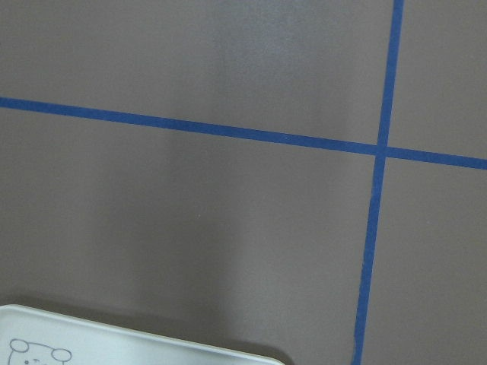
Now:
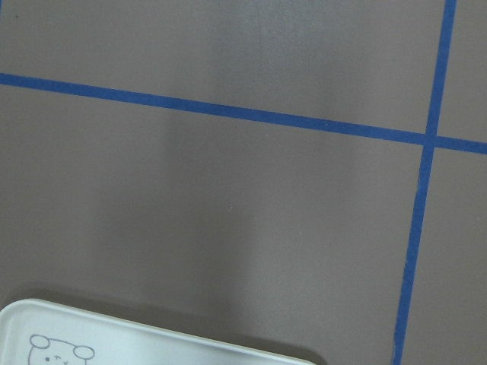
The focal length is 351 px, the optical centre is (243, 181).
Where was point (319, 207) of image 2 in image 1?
[281, 214]
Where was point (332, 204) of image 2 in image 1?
[294, 211]
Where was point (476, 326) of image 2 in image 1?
[431, 322]
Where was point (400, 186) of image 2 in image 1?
[356, 193]
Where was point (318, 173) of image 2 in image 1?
[280, 183]
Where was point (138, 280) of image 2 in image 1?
[115, 286]
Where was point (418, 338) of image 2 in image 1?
[376, 335]
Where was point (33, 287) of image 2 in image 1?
[16, 294]
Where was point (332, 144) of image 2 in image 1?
[293, 156]
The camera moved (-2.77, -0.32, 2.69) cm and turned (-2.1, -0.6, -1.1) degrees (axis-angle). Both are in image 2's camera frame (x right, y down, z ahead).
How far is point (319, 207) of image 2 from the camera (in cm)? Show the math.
Match in image 1: (281, 214)
Lens distortion: small
With the camera's turn undone = (281, 214) rotated by (2.1, 0.6, 1.1) degrees = (284, 202)
Shift in x = 284 - 319 = -35 px
Pixels from centre = 284 - 243 = 41 px
Depth = (focal length * move right - pixels from centre * move ahead) / shift = (351 * (-2.77) - 41 * 2.69) / (-35) = (-972.27 - 110.29) / (-35) = -1082.56 / (-35) = 30.9 cm
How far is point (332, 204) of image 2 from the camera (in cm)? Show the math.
Match in image 1: (294, 211)
Lens distortion: small
With the camera's turn undone = (294, 211) rotated by (2.1, 0.6, 1.1) degrees = (297, 199)
Shift in x = 297 - 332 = -35 px
Pixels from centre = 297 - 243 = 54 px
Depth = (focal length * move right - pixels from centre * move ahead) / shift = (351 * (-2.77) - 54 * 2.69) / (-35) = (-972.27 - 145.26) / (-35) = -1117.53 / (-35) = 31.9 cm
